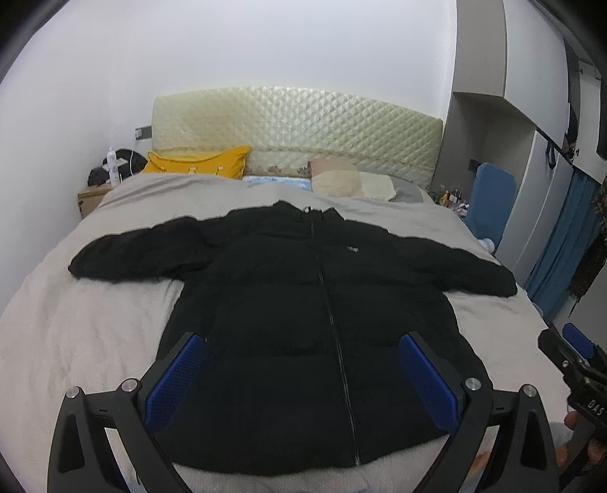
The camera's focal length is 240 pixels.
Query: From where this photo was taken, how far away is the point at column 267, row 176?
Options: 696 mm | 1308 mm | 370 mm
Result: 1308 mm
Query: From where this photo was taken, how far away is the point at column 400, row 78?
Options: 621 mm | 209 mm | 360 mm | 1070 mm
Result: 1070 mm
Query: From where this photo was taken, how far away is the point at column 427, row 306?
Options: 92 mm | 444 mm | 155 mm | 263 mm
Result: 444 mm
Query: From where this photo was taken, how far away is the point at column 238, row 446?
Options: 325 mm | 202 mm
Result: 202 mm
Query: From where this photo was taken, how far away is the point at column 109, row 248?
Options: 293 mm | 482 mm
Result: 482 mm
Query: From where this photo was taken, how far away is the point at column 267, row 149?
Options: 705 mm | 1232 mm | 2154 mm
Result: 1232 mm
